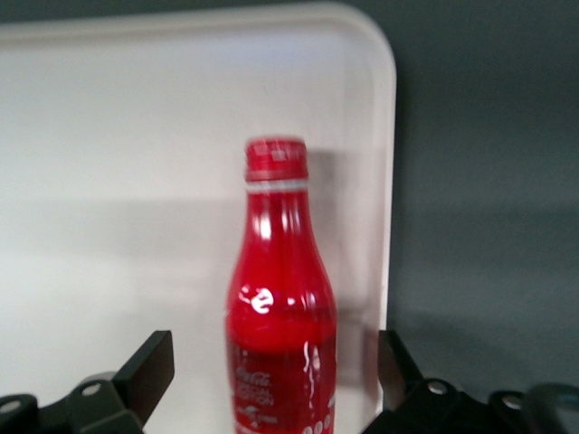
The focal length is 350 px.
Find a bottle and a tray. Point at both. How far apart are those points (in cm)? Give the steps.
Bottle: at (281, 299), depth ≈ 15.7 cm
Tray: at (137, 136), depth ≈ 21.2 cm
Difference in the image plane ≈ 12.5 cm
Depth difference = 21.2 - 15.7 = 5.5 cm
Distance = √(difference in the image plane² + depth difference²) = √(12.5² + 5.5²) = 13.7 cm
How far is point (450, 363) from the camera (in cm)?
19.3
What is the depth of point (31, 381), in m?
0.242
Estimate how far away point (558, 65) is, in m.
0.171
